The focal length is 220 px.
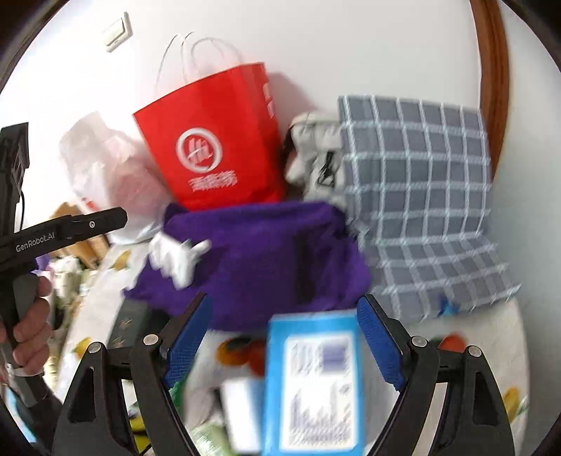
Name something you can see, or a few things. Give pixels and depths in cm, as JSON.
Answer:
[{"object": "red paper bag", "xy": [217, 140], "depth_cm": 31.0}, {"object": "white glove", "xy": [175, 256], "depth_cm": 31.5}, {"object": "blue-and-white box", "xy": [312, 382], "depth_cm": 16.0}, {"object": "grey checked pillow", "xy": [420, 203], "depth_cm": 26.7}, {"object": "fuzzy purple cloth", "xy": [280, 256], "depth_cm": 33.5}]

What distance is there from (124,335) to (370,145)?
415 mm

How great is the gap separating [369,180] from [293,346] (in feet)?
0.71

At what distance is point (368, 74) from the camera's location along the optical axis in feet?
0.98

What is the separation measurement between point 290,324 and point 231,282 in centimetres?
14.7

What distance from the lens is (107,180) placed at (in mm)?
297

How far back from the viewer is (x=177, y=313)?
26.3cm

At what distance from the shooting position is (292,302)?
0.893 ft

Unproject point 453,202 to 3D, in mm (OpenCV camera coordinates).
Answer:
(260, -56, 256)

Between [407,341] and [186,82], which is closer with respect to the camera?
[407,341]

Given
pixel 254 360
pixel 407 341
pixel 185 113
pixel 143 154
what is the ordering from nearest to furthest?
pixel 407 341 < pixel 254 360 < pixel 185 113 < pixel 143 154

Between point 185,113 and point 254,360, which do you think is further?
point 185,113

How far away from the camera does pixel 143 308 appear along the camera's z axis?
24.2 centimetres

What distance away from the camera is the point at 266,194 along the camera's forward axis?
384 mm

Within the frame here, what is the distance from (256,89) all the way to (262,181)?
0.527ft

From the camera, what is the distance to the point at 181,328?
0.259ft

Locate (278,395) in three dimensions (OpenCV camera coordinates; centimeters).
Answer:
(-0.6, 14.1, 15.7)

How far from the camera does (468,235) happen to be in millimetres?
267
